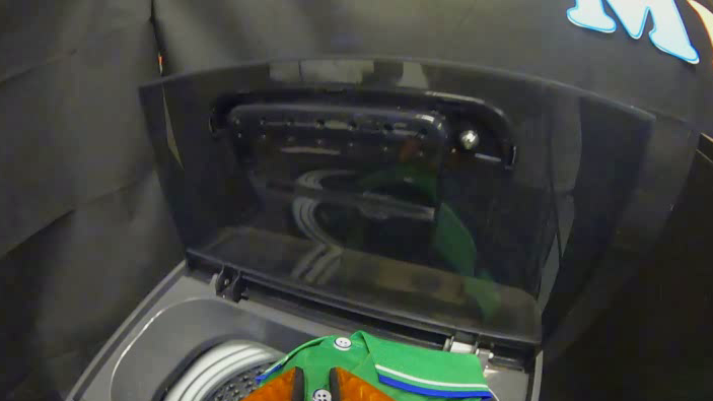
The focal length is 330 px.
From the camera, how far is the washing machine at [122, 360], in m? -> 0.23 meters
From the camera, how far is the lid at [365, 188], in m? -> 0.22 meters
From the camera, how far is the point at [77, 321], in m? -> 0.50 meters
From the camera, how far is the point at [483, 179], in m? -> 0.19 meters
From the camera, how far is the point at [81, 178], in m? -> 0.49 meters
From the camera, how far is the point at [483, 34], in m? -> 0.56 meters
